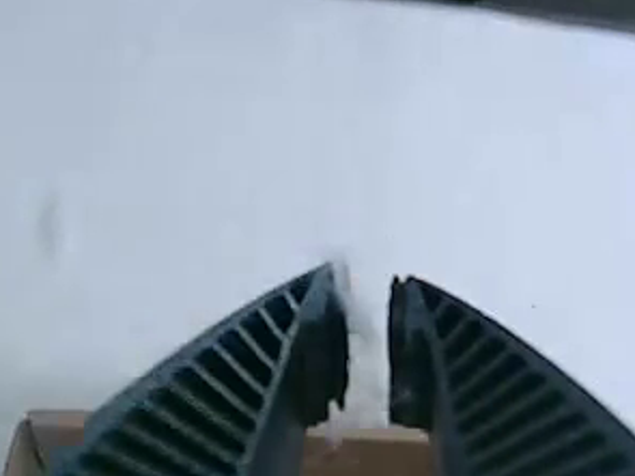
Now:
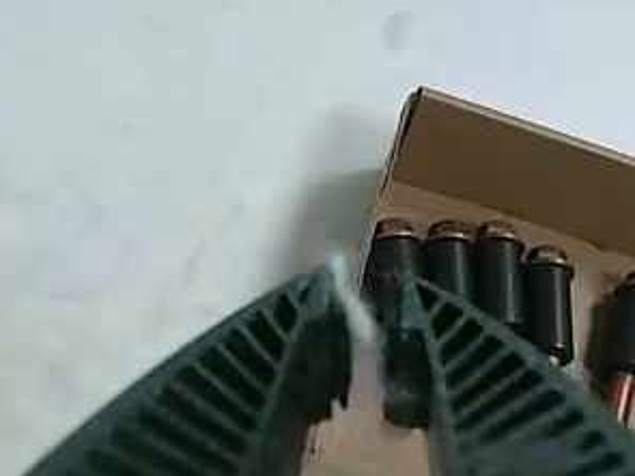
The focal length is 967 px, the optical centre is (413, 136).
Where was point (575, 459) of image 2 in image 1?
on the gripper
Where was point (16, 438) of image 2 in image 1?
out of view
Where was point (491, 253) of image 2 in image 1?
out of view
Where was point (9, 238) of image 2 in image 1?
out of view
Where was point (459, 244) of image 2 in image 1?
out of view
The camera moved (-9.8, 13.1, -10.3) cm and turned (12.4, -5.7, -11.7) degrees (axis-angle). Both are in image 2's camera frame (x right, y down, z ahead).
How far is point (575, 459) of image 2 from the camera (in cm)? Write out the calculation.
Match in image 1: it moves with the camera, so can't triangulate
Estimated depth ≈ 9.4 cm
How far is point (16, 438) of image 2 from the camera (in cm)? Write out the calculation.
Match in image 1: out of view, so can't triangulate
Estimated depth ≈ 29.9 cm
